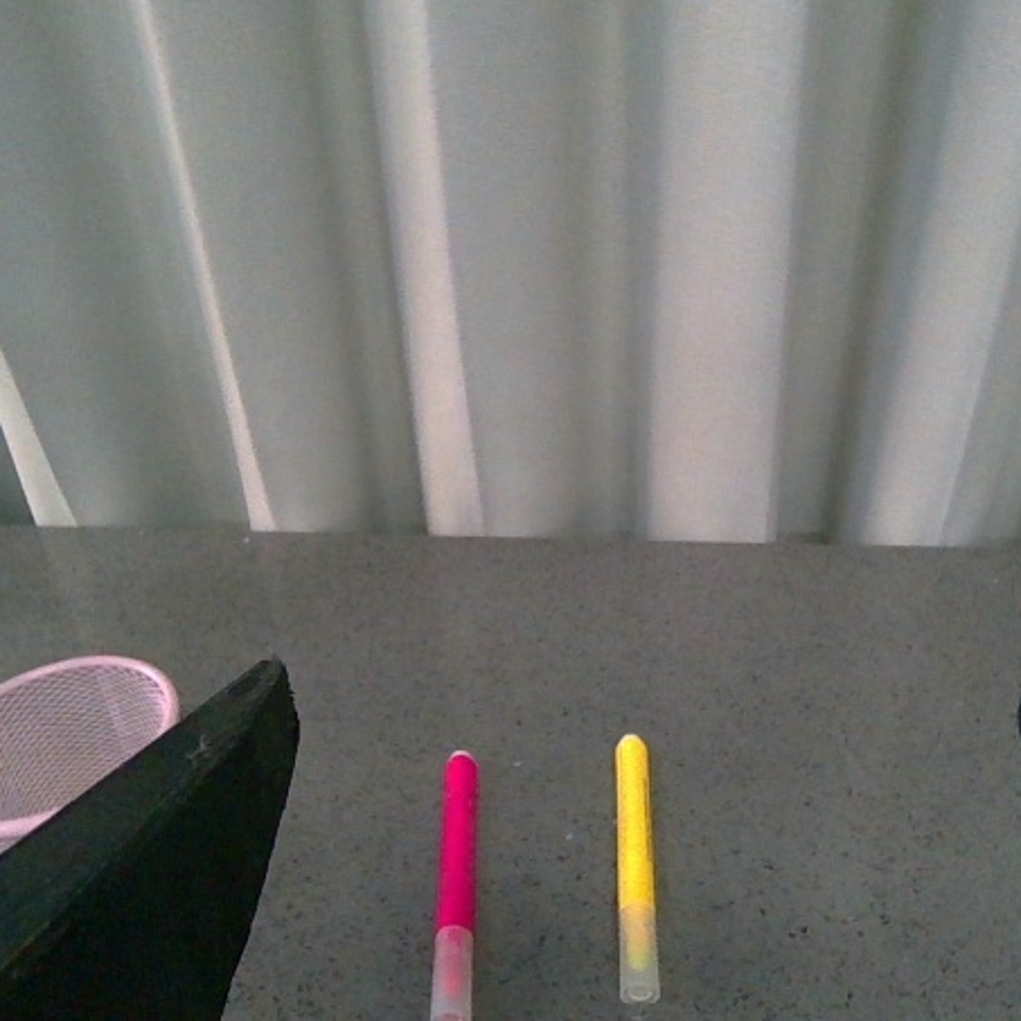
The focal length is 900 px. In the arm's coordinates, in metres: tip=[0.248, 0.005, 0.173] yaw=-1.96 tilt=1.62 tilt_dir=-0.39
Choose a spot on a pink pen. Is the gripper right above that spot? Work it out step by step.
Pink pen: at (447, 959)
Spot straight below the gripper: below the image
Error right in the image ≈ -0.067 m
Error up in the image ≈ 0.154 m
Image right, in the arm's axes = (cos(yaw), sin(yaw)) = (cos(-1.96), sin(-1.96)) = (-0.379, -0.925)
Image up, in the arm's axes = (-sin(yaw), cos(yaw)) = (0.925, -0.379)
Move = error right · image right + error up · image up = -0.067 · (-0.379, -0.925) + 0.154 · (0.925, -0.379) = (0.168, 0.004) m
Goal = tip + move = (0.248, 0.005) + (0.168, 0.004) = (0.416, 0.009) m
Length of the move = √(0.168² + 0.004²) = 0.168 m
Lined up (within 0.02 m)? 0.168 ≥ 0.02, so no
